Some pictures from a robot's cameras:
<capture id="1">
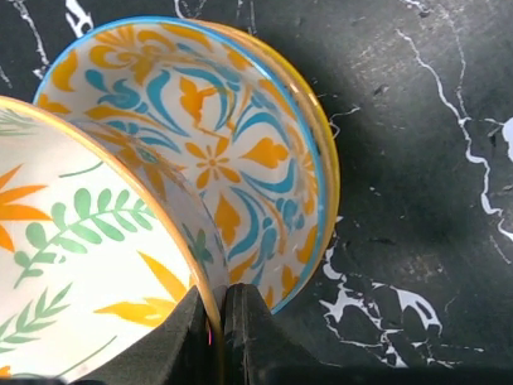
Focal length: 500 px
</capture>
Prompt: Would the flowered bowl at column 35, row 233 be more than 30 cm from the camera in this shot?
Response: No

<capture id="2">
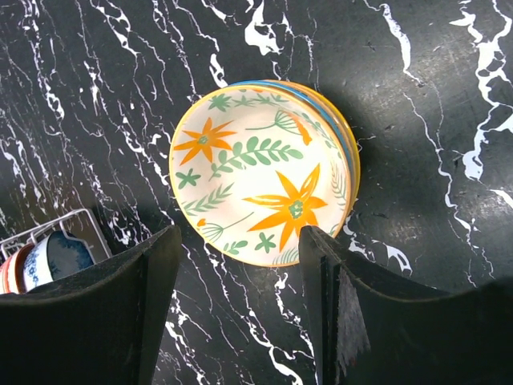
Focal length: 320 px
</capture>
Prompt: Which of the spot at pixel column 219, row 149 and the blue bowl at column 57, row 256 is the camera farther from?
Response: The blue bowl at column 57, row 256

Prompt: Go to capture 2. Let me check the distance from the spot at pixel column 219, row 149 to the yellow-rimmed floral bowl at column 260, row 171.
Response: Around 3.5 cm

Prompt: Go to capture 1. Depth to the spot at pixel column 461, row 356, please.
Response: Around 23.8 cm

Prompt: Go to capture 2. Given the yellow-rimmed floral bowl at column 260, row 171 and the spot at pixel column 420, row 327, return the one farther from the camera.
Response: The yellow-rimmed floral bowl at column 260, row 171

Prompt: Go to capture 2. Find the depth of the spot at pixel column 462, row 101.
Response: Around 21.1 cm

